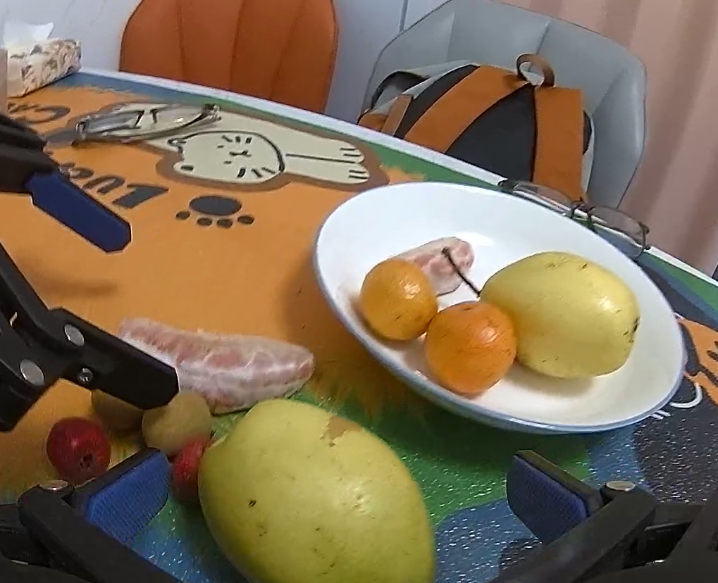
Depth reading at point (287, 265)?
around 0.300 m
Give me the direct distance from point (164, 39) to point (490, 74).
around 0.677 m
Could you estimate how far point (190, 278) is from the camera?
around 0.277 m
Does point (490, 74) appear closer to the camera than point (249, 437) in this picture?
no
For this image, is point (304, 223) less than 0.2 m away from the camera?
no
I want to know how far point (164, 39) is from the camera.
around 0.953 m
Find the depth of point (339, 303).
around 0.228 m
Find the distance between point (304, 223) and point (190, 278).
around 0.095 m
